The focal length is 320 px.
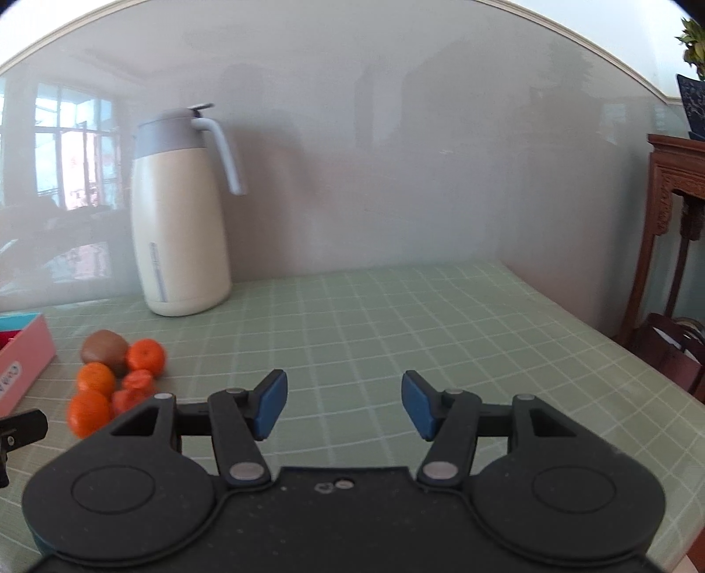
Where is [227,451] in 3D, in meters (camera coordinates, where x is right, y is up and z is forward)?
(-0.025, -0.033, 0.062)

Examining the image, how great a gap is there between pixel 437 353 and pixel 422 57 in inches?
18.41

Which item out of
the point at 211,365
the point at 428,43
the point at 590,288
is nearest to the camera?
the point at 211,365

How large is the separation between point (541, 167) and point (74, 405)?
765 millimetres

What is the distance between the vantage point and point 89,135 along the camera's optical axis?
1.223 feet

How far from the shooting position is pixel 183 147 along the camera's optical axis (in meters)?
0.327

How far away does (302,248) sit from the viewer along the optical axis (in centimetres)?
51.6

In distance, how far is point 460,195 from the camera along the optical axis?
52.4 cm

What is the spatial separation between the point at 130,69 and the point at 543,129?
0.755 metres

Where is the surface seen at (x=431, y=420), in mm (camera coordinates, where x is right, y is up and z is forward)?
(25, -35, 88)

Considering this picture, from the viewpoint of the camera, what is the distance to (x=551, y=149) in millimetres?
516

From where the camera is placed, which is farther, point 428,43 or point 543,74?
point 543,74

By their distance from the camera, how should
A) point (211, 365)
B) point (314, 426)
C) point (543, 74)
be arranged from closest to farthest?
point (314, 426) < point (211, 365) < point (543, 74)

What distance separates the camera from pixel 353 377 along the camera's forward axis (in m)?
0.276

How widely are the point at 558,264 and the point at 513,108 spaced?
34.9cm

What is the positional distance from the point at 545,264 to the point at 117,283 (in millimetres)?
842

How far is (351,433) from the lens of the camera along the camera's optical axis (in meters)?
0.215

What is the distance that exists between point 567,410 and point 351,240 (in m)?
0.402

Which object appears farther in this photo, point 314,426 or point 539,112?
point 539,112

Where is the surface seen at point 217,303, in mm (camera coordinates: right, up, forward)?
(-168, -5, 409)

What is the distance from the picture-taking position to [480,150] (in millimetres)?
499

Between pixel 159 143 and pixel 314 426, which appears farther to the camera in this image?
pixel 159 143

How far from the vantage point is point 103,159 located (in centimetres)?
39.7
